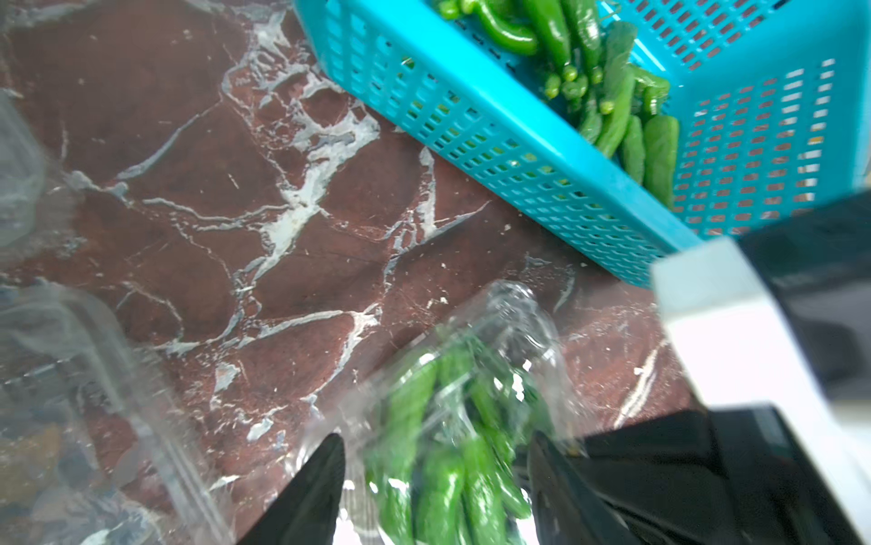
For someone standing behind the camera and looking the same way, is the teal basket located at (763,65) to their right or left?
Right
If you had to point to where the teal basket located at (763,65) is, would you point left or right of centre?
Right
